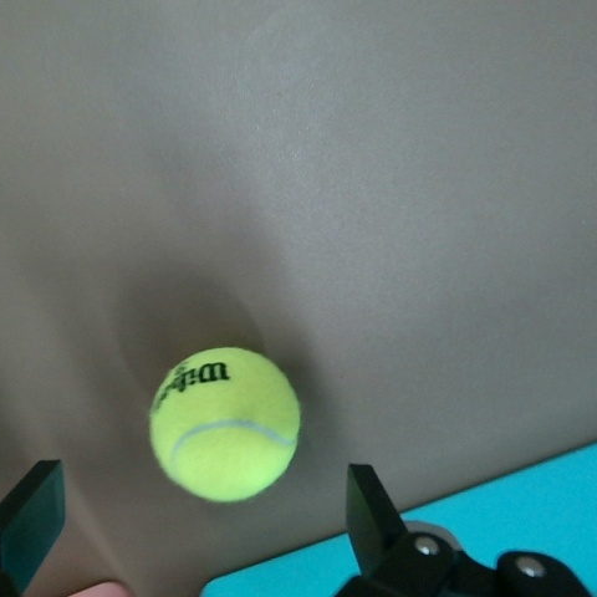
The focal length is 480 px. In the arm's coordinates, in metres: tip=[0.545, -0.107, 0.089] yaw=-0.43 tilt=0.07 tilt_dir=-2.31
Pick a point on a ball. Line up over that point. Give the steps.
Ball: at (224, 424)
Going straight down, the gripper lands at: (213, 450)
Offset right in the picture ≈ 0.004 m
Offset up in the picture ≈ 0.008 m
Picture right, in the arm's axes = (cos(yaw), sin(yaw)) = (cos(-0.43), sin(-0.43)) = (0.909, -0.417)
Picture up, in the arm's axes = (-sin(yaw), cos(yaw)) = (0.417, 0.909)
Move = offset right · picture right + offset up · picture up = 0.004 · (0.909, -0.417) + 0.008 · (0.417, 0.909) = (0.007, 0.006) m
New position = tip + move = (0.545, -0.107) + (0.007, 0.006) = (0.552, -0.101) m
Distance to move = √(0.007² + 0.006²) = 0.009 m
Lined up before the move (within 0.02 m)? 0.009 < 0.02, so yes
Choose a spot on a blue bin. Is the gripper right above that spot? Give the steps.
Blue bin: at (550, 510)
Going straight down, the gripper lands at: (213, 450)
Offset right in the picture ≈ 0.153 m
Offset up in the picture ≈ -0.050 m
Picture right, in the arm's axes = (cos(yaw), sin(yaw)) = (cos(-0.43), sin(-0.43)) = (0.909, -0.417)
Picture up, in the arm's axes = (-sin(yaw), cos(yaw)) = (0.417, 0.909)
Move = offset right · picture right + offset up · picture up = 0.153 · (0.909, -0.417) + (-0.050) · (0.417, 0.909) = (0.118, -0.109) m
New position = tip + move = (0.545, -0.107) + (0.118, -0.109) = (0.663, -0.216) m
Distance to move = √(0.118² + (-0.109)²) = 0.161 m
Lined up (within 0.02 m)? 0.161 ≥ 0.02, so no
